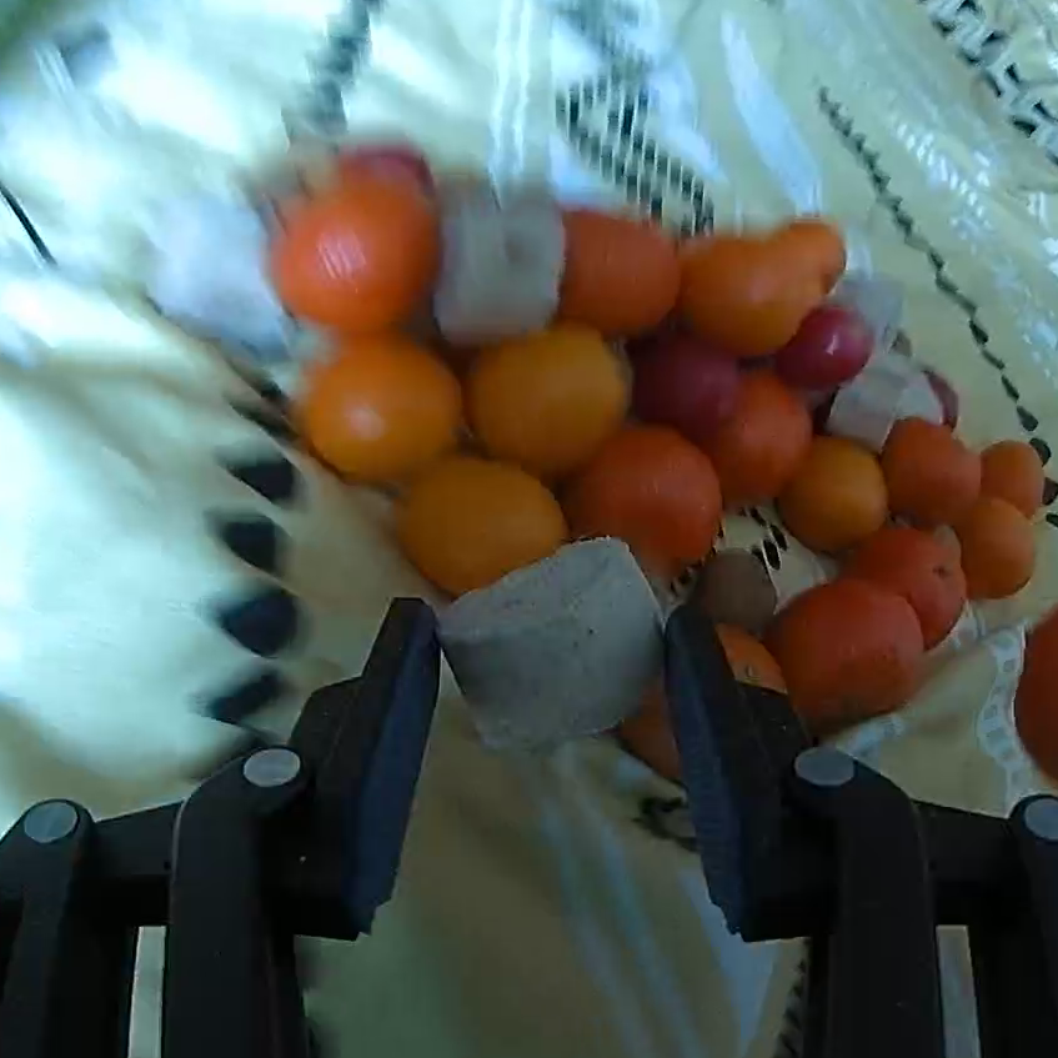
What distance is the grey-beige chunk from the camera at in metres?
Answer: It's roughly 0.108 metres from the lens.
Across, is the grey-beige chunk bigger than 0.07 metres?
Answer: Nope.
